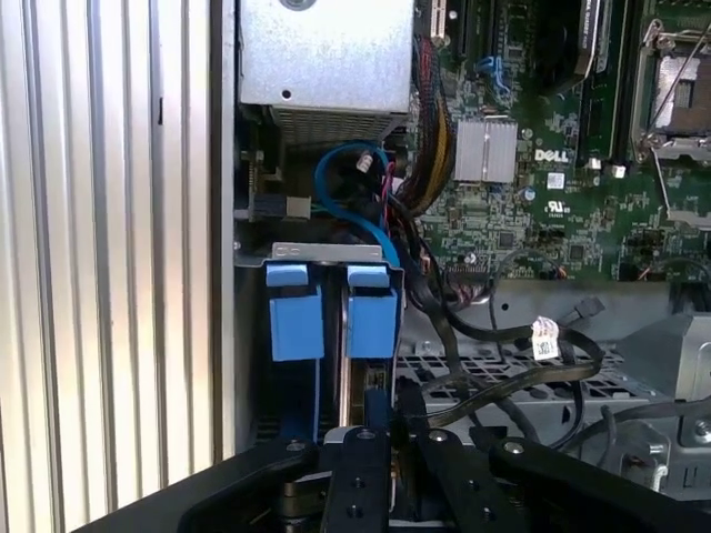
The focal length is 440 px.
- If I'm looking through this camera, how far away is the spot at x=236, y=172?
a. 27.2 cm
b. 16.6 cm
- b
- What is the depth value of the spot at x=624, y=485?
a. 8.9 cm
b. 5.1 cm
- a
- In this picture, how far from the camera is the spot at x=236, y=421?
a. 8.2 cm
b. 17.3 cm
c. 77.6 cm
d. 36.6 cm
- b
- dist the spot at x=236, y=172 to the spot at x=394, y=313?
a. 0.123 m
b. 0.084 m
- b
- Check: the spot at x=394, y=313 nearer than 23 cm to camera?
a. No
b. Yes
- b
